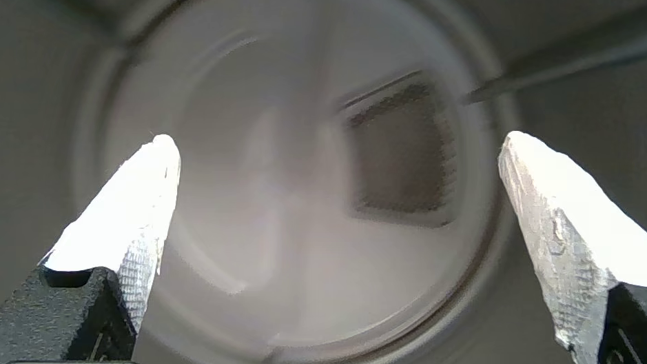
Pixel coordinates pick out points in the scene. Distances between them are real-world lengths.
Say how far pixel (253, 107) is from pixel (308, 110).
Looks like 3.3 inches.

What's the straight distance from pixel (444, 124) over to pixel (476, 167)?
The distance is about 3.0 inches.

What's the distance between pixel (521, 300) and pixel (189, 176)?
About 20.1 inches, straight-line.

